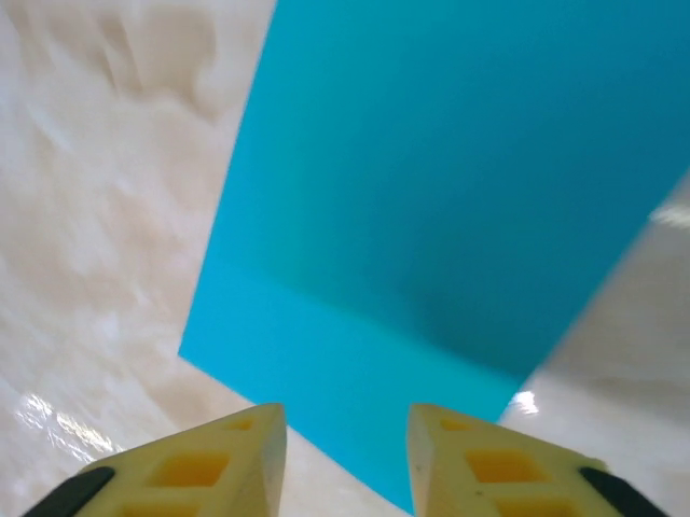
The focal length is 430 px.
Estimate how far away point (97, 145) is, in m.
0.133
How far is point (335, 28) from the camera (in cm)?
9.9
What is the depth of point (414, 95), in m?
0.098
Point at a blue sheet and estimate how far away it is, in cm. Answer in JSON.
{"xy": [449, 164], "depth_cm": 10.0}
